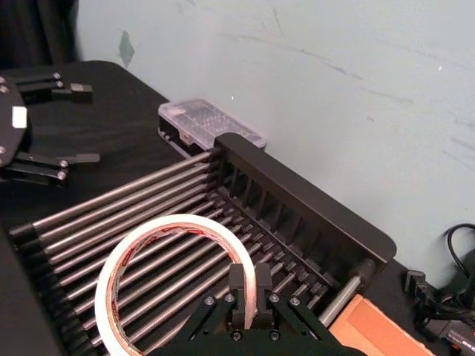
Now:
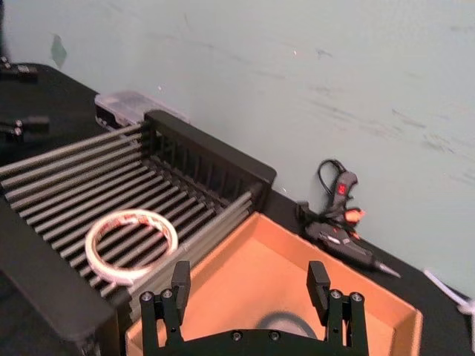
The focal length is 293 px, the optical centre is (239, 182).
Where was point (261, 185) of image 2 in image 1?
[374, 264]
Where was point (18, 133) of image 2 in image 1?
[61, 177]
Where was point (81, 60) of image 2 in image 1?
[147, 60]
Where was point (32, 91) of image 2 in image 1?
[96, 94]
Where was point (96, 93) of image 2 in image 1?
[161, 99]
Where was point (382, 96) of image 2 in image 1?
out of view
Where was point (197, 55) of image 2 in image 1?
[284, 63]
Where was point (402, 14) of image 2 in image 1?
out of view
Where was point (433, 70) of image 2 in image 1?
out of view
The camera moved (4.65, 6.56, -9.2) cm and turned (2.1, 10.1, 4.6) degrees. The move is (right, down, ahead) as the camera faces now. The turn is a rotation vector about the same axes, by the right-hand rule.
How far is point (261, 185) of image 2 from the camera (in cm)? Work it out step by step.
In image 1: (374, 264)
Lens distortion: small
Corrected for the turn = (374, 264) rotated by (-2.1, -10.1, -4.6) degrees = (323, 262)
Parallax in y = 262 − 185 = 77 px
Pixels from centre = 262 − 182 = 80 px
Depth = (focal length × move down − pixels from centre × move ahead) ÷ parallax = (293 × 6.56 − 80 × (-9.2)) ÷ 77 = (1922.08 − (-736)) ÷ 77 = 2658.08 ÷ 77 = 34.5 cm
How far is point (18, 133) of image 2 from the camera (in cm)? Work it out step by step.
In image 1: (61, 177)
Lens distortion: small
Corrected for the turn = (61, 177) rotated by (-2.1, -10.1, -4.6) degrees = (-19, 206)
Parallax in y = 206 − 133 = 73 px
Pixels from centre = 206 − 182 = 24 px
Depth = (focal length × move down − pixels from centre × move ahead) ÷ parallax = (293 × 6.56 − 24 × (-9.2)) ÷ 73 = (1922.08 − (-220.8)) ÷ 73 = 2142.88 ÷ 73 = 29.4 cm
